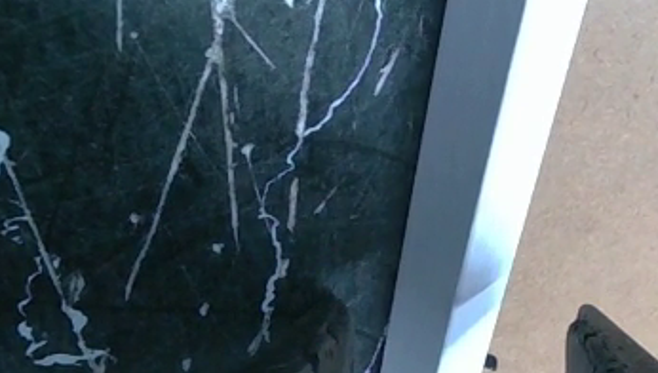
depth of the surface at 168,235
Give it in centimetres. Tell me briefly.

Somewhere near 11.5 cm.

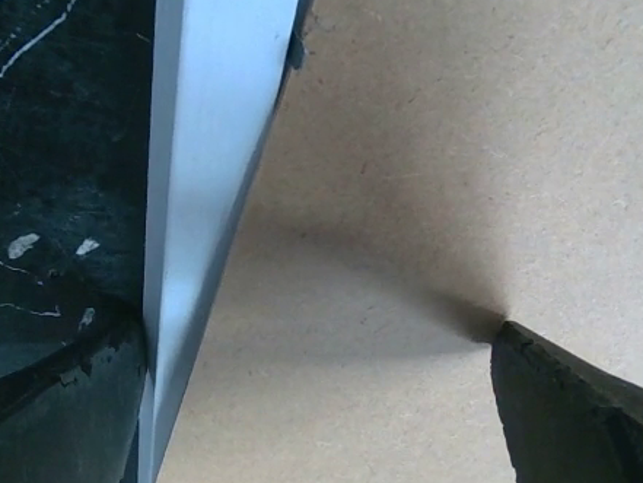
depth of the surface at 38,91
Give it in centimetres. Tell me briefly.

Somewhere near 9.5 cm.

